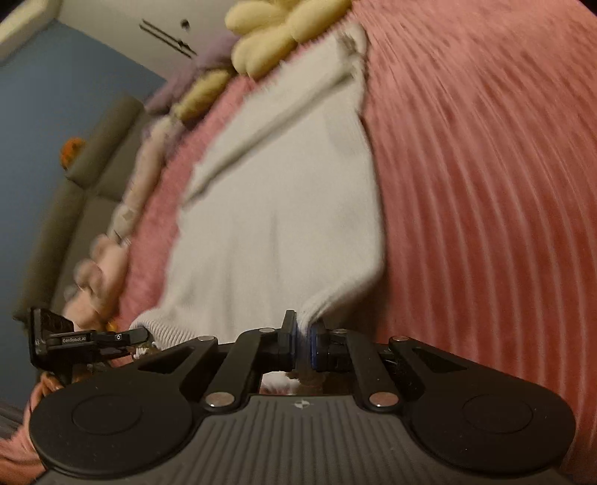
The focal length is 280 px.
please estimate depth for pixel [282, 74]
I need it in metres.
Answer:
0.459
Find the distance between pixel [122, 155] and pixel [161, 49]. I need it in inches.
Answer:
48.7
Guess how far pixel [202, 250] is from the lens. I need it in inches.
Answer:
13.9
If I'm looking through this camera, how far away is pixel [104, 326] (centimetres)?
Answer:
75.4
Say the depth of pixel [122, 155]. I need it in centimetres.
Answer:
150.4
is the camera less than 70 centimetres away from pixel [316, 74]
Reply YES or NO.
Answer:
YES
